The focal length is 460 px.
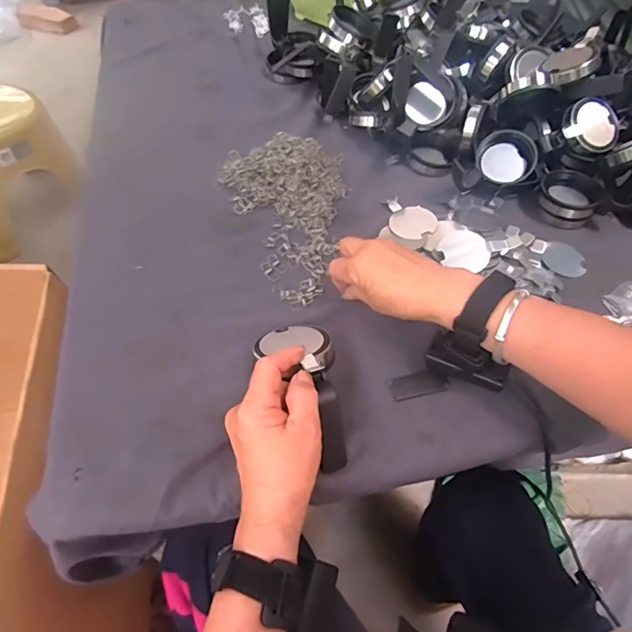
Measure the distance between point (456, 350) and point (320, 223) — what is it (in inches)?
8.72

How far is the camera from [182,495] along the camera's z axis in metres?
0.35

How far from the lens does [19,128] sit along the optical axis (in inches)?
40.94

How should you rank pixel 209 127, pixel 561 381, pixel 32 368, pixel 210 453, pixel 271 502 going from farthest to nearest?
pixel 209 127
pixel 32 368
pixel 210 453
pixel 561 381
pixel 271 502

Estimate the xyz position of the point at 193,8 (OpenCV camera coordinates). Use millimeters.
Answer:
(-234, -587, 876)

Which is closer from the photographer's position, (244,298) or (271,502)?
(271,502)

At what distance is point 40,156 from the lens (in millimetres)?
1081

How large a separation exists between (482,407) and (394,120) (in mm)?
378

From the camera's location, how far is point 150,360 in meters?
0.43

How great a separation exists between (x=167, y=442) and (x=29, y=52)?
6.502ft

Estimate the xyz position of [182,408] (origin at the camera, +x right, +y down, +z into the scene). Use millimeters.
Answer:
(-117, 81, 399)

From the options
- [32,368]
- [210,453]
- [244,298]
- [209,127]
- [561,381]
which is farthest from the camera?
[209,127]

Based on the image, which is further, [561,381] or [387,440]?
[387,440]

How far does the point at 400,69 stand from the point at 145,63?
41.3 cm

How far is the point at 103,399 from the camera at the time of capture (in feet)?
1.30

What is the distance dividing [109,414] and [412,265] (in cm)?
29.1

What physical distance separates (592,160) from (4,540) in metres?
0.76

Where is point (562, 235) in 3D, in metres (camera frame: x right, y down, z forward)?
(0.301, -0.099, 0.560)

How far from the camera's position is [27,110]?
41.21 inches

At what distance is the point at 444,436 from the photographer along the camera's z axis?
396mm

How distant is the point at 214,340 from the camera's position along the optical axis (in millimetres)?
439

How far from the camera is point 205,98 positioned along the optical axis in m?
0.68

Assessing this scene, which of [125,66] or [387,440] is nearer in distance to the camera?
[387,440]
